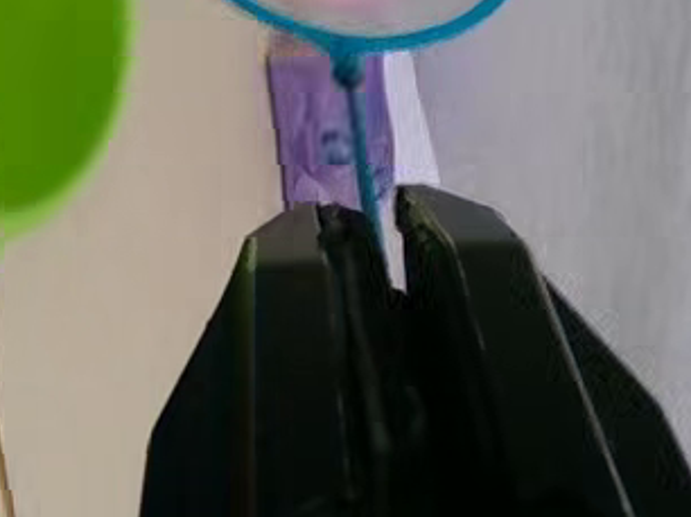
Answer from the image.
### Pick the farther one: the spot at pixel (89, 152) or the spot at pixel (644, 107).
the spot at pixel (644, 107)

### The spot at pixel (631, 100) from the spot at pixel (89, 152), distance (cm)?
51 centimeters

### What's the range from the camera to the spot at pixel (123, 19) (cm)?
19 centimeters

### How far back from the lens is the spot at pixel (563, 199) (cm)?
66 centimeters

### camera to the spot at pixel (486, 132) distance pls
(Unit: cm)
64 centimeters

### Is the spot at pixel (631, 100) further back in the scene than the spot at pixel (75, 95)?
yes

